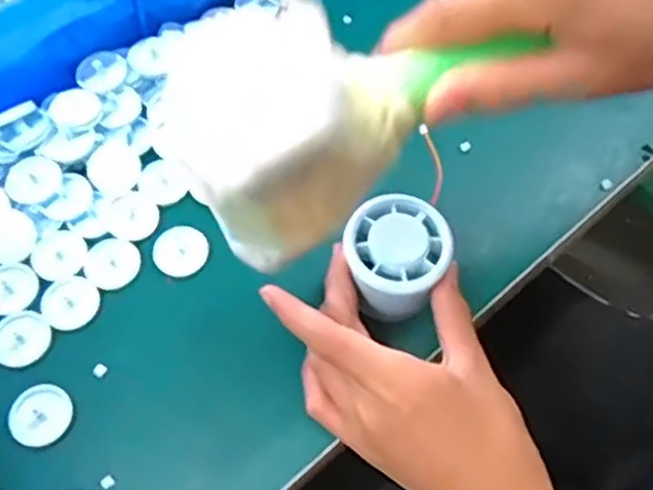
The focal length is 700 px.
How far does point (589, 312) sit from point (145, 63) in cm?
42.2

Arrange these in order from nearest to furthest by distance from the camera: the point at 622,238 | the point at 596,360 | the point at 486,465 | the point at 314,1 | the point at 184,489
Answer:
the point at 486,465 < the point at 184,489 < the point at 314,1 < the point at 596,360 < the point at 622,238

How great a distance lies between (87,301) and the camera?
15.87 inches

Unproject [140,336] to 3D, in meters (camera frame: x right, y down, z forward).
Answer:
(-0.106, 0.052, 0.400)

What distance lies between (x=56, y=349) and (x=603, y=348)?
1.403 ft

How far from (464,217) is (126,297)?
208 millimetres

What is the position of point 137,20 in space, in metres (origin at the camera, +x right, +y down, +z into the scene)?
(-0.124, -0.148, 0.462)

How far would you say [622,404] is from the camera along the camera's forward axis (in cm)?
54.3

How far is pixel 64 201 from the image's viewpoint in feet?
1.39

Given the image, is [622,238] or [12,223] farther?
[622,238]

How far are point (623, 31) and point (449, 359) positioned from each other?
17.8 centimetres

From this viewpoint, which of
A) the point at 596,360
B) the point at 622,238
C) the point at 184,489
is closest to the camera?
the point at 184,489

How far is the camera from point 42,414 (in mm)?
374

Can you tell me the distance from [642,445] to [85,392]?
39.3cm

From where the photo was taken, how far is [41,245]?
1.359 feet

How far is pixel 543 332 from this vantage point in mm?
592

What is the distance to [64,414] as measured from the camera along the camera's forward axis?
1.233ft

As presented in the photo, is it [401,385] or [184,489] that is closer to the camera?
[401,385]

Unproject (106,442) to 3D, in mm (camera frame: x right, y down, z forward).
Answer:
(-116, 104, 371)

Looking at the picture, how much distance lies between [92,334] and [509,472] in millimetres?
236

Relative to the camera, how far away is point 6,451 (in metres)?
0.37

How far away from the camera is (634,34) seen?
0.24 m
